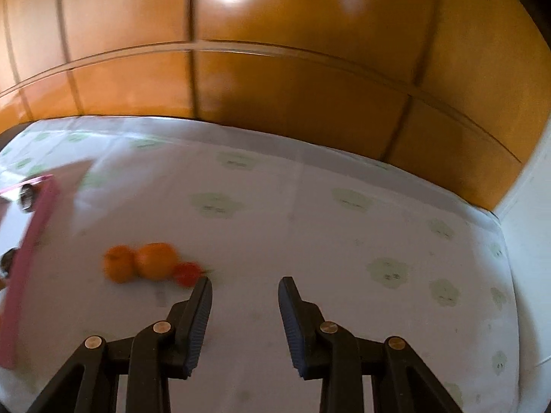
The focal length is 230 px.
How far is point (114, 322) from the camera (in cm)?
19.1
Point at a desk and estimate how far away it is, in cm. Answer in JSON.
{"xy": [326, 221], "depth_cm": 28.7}
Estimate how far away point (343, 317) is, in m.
0.211
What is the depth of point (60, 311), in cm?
18.4
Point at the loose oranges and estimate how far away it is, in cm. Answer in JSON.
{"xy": [140, 261], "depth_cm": 20.8}
